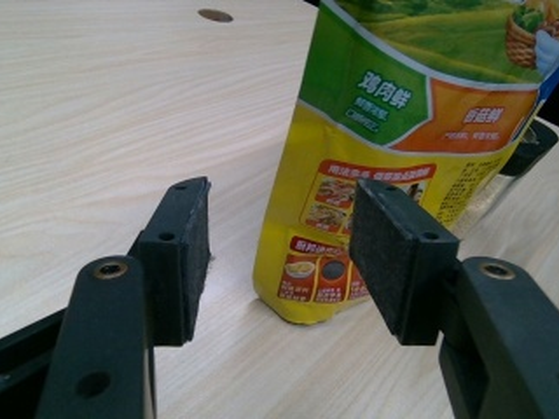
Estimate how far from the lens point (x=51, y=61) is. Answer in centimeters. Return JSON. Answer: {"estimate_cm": 32.1}
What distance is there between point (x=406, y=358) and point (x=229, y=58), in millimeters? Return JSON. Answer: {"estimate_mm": 358}
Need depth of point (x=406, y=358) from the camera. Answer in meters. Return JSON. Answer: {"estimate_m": 0.197}
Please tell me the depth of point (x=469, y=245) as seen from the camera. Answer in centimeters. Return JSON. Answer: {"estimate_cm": 28.2}
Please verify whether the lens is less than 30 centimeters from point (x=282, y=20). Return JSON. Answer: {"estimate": false}
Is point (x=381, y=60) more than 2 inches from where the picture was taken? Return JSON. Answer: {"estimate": true}
